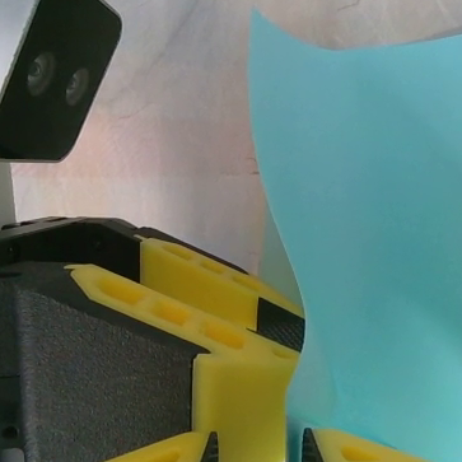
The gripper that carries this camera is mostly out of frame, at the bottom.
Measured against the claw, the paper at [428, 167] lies right.
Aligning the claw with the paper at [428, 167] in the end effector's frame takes 1.5 in right and 1.7 in up.
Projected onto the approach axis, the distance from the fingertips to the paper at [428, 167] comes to 1.8 in.
